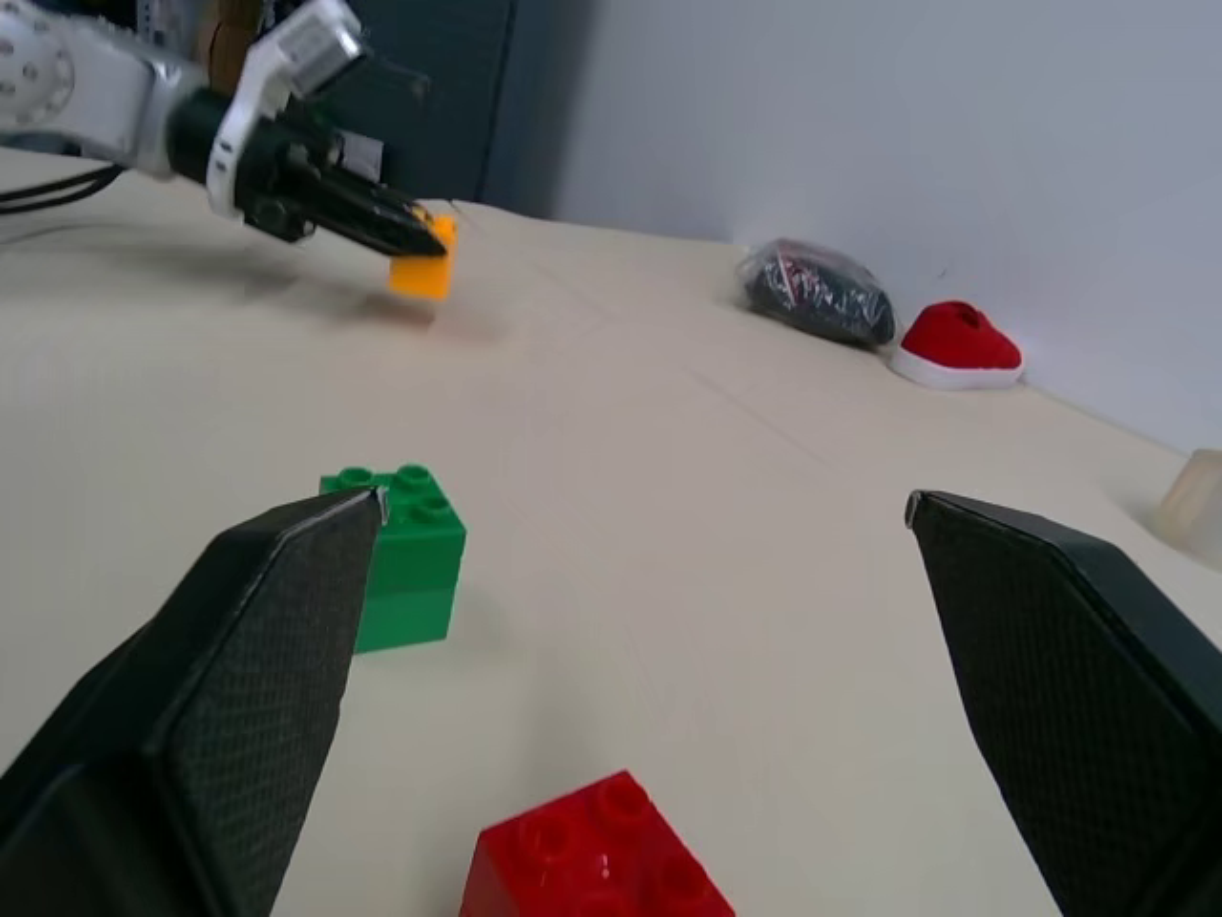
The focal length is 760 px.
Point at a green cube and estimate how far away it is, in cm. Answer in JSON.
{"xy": [400, 560], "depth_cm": 18.8}
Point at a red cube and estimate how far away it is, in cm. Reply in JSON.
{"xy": [594, 864], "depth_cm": 11.9}
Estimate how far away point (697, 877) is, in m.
0.121
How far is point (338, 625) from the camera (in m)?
0.085
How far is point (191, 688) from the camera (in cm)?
5.7
